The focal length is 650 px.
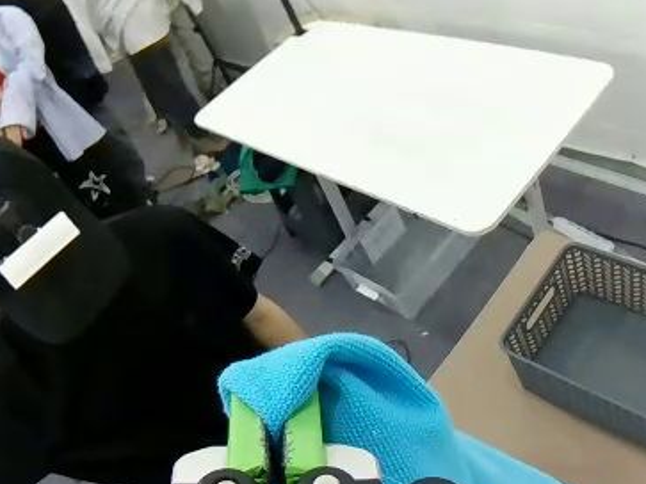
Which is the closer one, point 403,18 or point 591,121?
point 591,121

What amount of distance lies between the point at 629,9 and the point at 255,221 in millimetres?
1906

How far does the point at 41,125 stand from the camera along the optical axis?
85.53 inches

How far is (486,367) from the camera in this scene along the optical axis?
104.0 centimetres

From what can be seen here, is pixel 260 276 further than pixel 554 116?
Yes

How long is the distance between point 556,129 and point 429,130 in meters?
0.31

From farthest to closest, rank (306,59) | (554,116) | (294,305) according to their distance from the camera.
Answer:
(294,305), (306,59), (554,116)

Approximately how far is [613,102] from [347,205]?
3.667 ft

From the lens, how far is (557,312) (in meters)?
1.02

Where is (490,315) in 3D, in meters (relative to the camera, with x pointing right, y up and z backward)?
(0.293, -0.130, -1.105)

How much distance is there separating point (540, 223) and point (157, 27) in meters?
2.16

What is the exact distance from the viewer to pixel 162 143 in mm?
3927

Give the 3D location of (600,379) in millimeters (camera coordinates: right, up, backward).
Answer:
(434, -217, -933)

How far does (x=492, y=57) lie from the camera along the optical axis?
1618 millimetres

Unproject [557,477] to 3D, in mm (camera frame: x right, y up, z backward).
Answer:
(345, -348, -866)

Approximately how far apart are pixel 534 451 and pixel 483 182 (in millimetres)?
616

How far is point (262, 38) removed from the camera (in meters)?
3.66

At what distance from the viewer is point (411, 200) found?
1388mm

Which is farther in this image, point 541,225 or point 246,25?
point 246,25

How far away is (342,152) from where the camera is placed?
159.0 centimetres

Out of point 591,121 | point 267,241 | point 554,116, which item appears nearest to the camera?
point 554,116

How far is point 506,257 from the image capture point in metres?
2.31

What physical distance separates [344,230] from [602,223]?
979 millimetres
